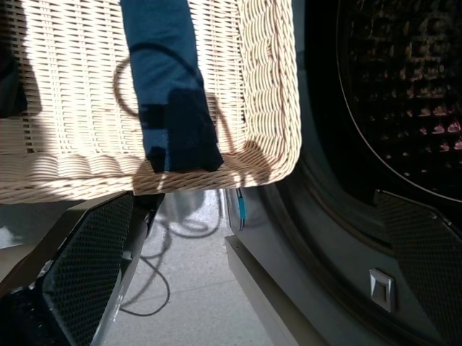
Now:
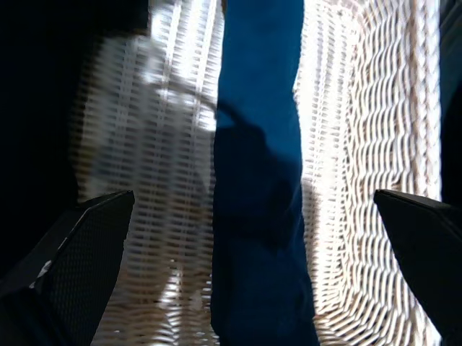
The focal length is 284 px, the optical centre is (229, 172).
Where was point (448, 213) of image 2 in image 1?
on the gripper
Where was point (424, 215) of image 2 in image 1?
on the gripper
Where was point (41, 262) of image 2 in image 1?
on the gripper
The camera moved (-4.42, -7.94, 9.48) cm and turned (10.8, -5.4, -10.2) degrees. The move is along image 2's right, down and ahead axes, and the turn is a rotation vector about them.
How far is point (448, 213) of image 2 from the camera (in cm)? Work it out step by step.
In image 1: it moves with the camera, so can't triangulate
Depth ≈ 7.5 cm
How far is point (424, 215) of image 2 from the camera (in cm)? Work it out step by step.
In image 1: it moves with the camera, so can't triangulate
Depth ≈ 8.0 cm
